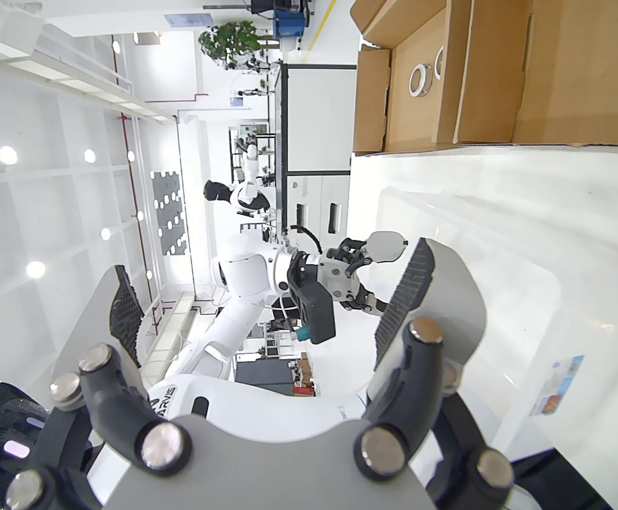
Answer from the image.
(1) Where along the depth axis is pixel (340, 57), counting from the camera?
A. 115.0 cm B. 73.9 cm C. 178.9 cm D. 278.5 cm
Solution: D
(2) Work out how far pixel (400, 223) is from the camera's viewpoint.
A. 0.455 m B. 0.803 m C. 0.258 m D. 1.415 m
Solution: A
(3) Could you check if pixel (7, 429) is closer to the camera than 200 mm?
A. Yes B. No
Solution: B
